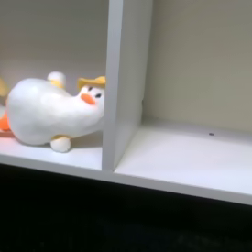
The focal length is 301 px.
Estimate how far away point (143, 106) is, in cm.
46.2
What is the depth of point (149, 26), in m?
0.395
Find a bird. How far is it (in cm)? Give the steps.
Position in the image: (48, 109)
Edges: (31, 144), (37, 78)
Size in pixels = √((37 - 31)² + (144 - 78)²) = 66 px
Actual size ≈ 7.6 cm
Depth = focal length · actual size / size in pixels = 301 · 7.6 / 66 = 34.7 cm
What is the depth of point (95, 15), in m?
0.397
